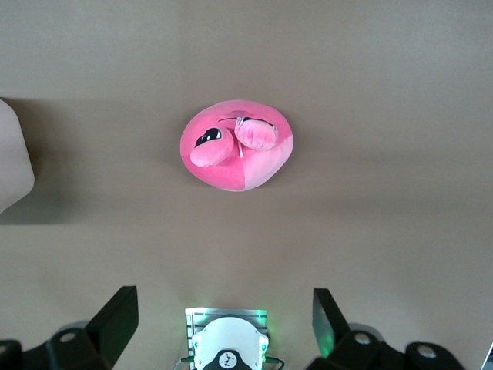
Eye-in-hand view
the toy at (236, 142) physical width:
16.2 centimeters
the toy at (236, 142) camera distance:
41.6 centimeters
